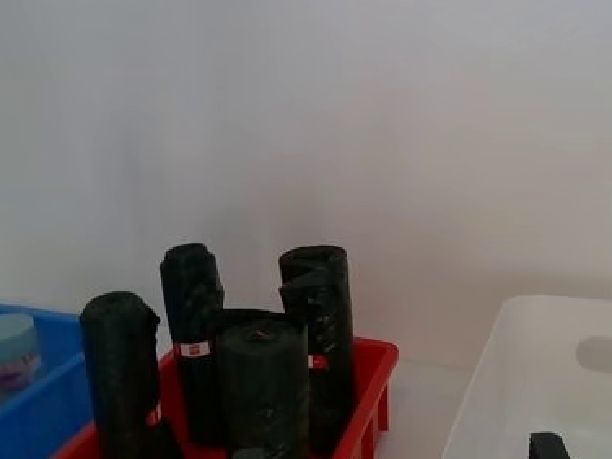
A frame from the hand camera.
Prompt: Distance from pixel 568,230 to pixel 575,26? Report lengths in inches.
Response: My estimate is 6.4 inches.

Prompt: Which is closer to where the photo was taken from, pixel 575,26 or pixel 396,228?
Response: Pixel 575,26 is the nearer one.

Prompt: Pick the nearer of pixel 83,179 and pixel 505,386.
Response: Pixel 505,386 is closer to the camera.

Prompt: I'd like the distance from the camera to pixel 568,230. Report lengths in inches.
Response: Roughly 20.3 inches from the viewpoint.

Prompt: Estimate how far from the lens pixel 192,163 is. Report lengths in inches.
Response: 25.1 inches.

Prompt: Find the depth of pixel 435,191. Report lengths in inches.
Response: Its depth is about 21.8 inches.

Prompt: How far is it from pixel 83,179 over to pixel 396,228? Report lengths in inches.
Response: It comes to 13.1 inches.

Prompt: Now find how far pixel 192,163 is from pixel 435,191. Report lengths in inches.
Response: The distance is about 9.3 inches.

